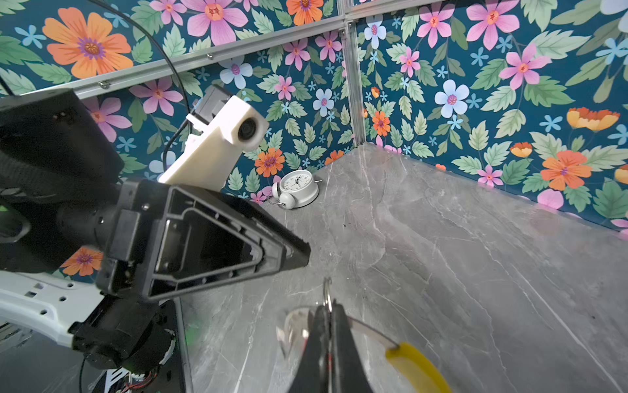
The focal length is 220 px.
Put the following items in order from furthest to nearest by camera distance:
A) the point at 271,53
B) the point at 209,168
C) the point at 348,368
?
the point at 271,53
the point at 209,168
the point at 348,368

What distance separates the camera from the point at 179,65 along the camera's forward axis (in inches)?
19.64

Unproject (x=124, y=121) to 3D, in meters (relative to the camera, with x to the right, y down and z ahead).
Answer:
(-0.466, -0.144, 0.499)

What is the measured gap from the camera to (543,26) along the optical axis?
0.390m

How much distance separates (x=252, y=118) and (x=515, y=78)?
1.793 feet

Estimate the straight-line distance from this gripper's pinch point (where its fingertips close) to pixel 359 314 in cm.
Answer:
33.1

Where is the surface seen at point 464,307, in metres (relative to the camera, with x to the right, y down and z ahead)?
(0.220, 0.180, 0.360)

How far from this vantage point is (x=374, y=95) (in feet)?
2.541

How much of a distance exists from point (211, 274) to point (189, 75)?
1.898ft

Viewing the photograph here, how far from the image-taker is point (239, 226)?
0.457 ft

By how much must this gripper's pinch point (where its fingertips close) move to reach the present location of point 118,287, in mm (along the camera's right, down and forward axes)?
(-122, 3, 34)

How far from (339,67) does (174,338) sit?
2.673ft

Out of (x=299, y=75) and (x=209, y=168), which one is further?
(x=299, y=75)

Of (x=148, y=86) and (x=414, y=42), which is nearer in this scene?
(x=148, y=86)

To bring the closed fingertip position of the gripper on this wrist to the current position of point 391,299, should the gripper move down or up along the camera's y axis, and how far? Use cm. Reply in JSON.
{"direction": "down", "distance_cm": 13.2}

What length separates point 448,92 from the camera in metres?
0.570

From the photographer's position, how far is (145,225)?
0.135 meters

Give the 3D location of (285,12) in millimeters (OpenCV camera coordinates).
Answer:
(-124, -462, 614)

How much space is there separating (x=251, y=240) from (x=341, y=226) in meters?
0.428

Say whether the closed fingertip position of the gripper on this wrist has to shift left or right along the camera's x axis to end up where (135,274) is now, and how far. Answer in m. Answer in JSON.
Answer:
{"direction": "left", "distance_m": 0.118}

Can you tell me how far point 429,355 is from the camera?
1.054 ft

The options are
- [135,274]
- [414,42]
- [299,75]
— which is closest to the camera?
[135,274]

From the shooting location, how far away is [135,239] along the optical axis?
0.131m

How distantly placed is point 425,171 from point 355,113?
1.169 ft

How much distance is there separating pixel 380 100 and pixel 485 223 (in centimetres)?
48.3

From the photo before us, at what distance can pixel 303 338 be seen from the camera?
7.2 centimetres

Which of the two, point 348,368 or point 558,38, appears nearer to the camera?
point 348,368
